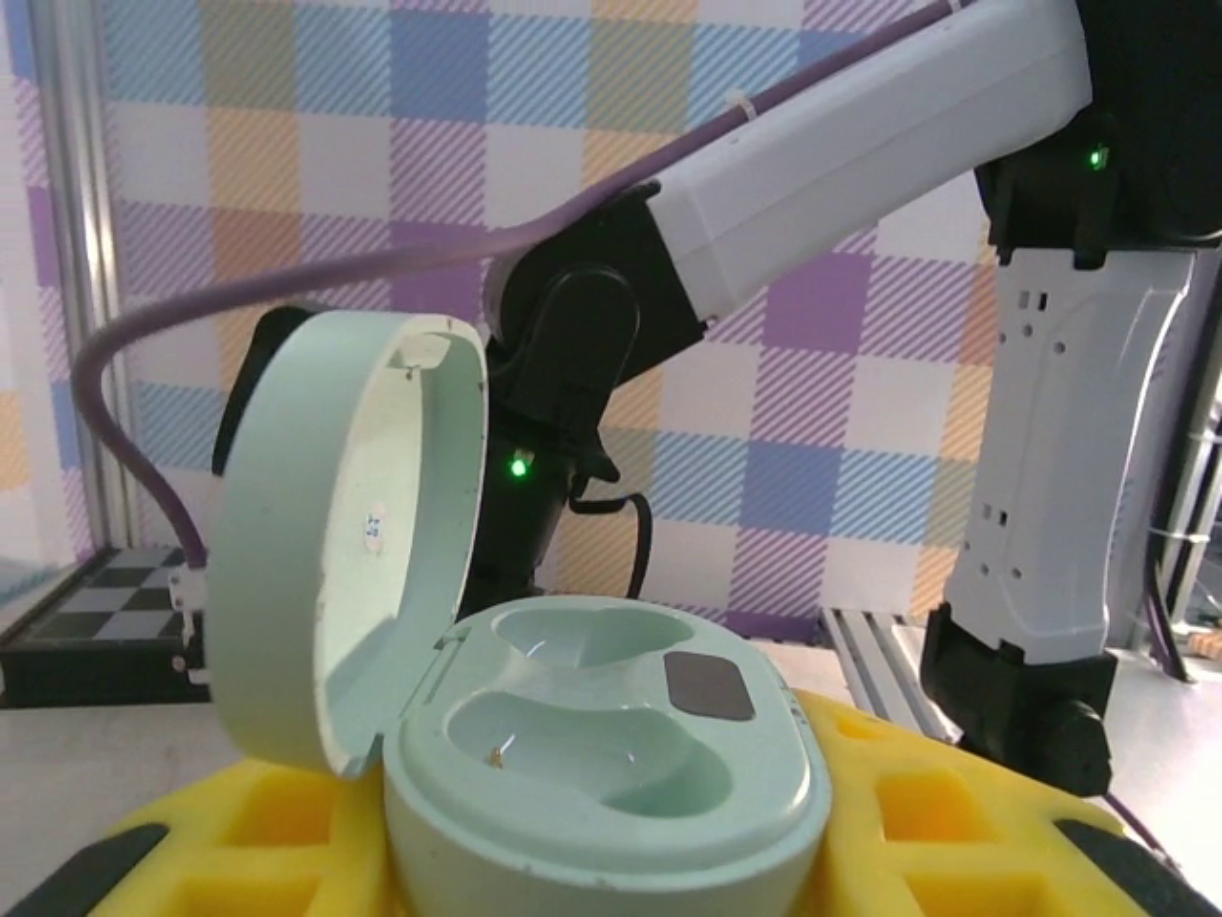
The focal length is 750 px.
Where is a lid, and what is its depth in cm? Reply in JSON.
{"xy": [367, 549], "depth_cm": 8.3}
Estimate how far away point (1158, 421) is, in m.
0.653
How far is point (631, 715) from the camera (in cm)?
7.2
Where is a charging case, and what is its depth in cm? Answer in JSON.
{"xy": [592, 755], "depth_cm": 6.9}
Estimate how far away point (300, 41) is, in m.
0.659
